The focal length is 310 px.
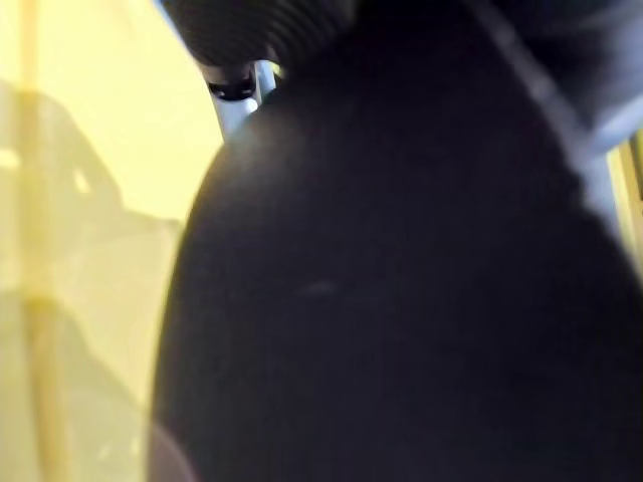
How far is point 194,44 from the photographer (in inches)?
2.57

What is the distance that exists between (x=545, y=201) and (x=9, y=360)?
0.627 feet

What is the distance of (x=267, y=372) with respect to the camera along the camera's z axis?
4.8cm

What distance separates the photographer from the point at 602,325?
0.122 ft

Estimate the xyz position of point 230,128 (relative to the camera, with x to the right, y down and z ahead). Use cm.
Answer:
(-2.5, -3.4, 8.2)

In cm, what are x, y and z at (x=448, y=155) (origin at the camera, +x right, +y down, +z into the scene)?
(1.8, -1.5, 4.6)

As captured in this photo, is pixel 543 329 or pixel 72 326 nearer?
pixel 543 329

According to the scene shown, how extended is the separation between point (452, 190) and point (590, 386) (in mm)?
29

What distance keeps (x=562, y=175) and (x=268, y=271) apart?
44mm

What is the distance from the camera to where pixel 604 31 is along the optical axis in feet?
0.128

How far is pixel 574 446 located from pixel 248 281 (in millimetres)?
48

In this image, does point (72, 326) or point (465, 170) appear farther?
point (72, 326)

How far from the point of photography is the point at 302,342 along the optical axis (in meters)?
0.047

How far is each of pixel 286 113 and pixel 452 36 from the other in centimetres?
2.8

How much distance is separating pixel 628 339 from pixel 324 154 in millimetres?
47

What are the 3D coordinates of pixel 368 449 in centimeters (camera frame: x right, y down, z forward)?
(0.5, 2.5, 4.1)

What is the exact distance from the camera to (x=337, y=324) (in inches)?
1.82

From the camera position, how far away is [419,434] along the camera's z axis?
0.130ft

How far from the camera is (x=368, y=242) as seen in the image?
4.8cm

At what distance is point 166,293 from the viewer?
0.086 metres

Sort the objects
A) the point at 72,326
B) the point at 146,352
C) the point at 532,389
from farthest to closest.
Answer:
1. the point at 72,326
2. the point at 146,352
3. the point at 532,389

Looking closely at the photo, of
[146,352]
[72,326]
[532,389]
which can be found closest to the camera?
[532,389]
